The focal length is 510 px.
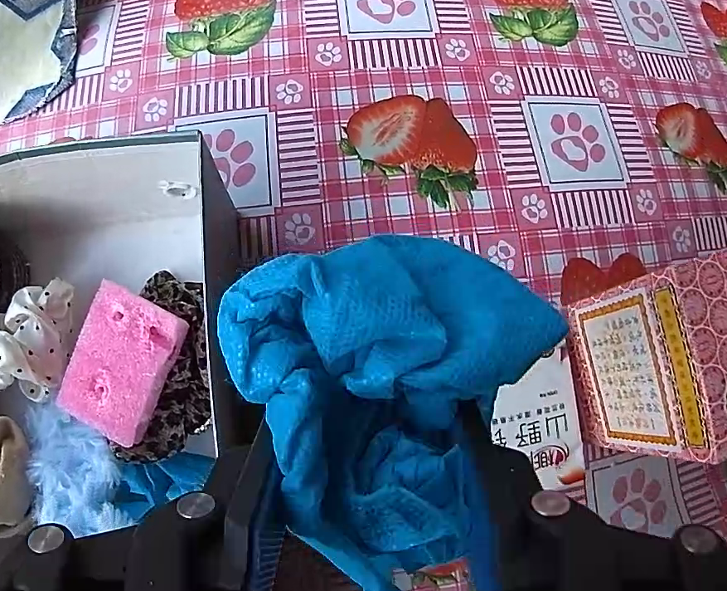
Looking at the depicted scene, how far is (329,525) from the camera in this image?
0.09 metres

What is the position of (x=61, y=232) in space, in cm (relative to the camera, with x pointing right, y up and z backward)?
(-19.4, 3.9, -28.4)

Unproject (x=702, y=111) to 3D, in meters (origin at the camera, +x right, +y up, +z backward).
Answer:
(0.292, 0.156, -0.346)

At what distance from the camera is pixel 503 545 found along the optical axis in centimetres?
7.1

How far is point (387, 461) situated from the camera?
10.0 centimetres

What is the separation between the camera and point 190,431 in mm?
251

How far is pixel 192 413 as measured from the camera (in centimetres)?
25.1

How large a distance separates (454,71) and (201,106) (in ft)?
0.58

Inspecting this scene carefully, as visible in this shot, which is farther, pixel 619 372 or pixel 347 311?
pixel 619 372

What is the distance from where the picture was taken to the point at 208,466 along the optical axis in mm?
252

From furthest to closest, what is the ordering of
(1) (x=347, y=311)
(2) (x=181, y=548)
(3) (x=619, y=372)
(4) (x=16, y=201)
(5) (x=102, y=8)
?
1. (5) (x=102, y=8)
2. (4) (x=16, y=201)
3. (3) (x=619, y=372)
4. (1) (x=347, y=311)
5. (2) (x=181, y=548)

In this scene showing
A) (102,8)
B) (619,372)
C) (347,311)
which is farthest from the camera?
(102,8)

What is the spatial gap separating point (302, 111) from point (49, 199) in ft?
0.56

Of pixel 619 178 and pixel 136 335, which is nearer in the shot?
pixel 136 335

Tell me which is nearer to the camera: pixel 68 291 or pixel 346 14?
pixel 68 291

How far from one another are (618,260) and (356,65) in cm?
22.4

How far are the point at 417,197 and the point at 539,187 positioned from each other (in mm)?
85

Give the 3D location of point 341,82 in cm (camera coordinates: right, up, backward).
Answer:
(-1.5, 14.3, -32.3)

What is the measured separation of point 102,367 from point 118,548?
0.557ft

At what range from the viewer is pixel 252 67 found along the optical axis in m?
0.32

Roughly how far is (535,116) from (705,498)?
298 millimetres

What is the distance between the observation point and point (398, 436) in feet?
0.34

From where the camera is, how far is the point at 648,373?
183 millimetres
